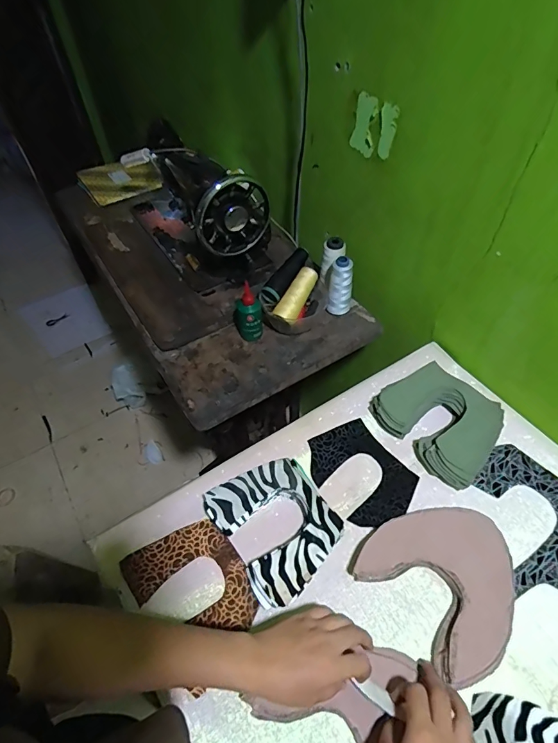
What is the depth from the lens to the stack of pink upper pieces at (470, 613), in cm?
50.2
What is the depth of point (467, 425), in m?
0.59
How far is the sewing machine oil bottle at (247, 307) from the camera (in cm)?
73.7
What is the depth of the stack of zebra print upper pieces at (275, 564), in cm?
53.9
